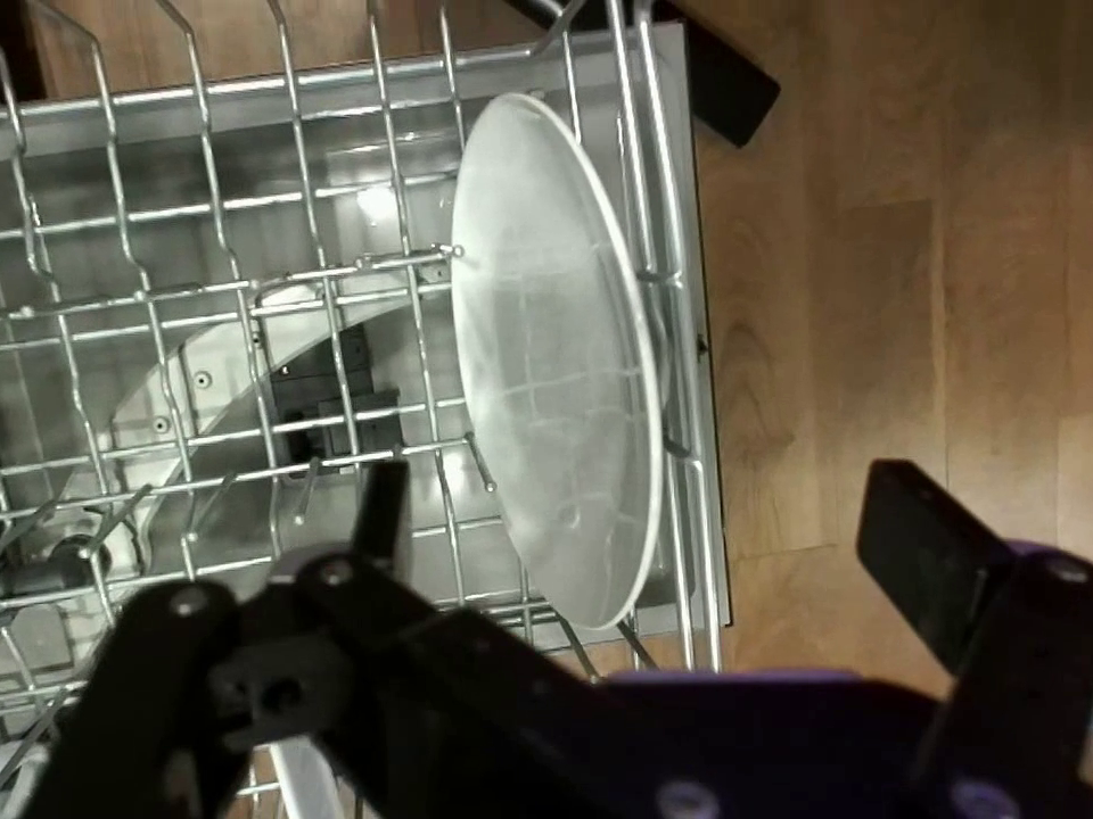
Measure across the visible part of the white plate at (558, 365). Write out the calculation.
Real size ≈ 18.8 cm
Opposite edges: (507, 94), (606, 625)
Size in pixels = √((606 − 507)² + (625 − 94)²) = 540 px
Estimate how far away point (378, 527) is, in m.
0.131
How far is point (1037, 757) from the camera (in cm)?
7.4
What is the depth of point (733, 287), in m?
1.000
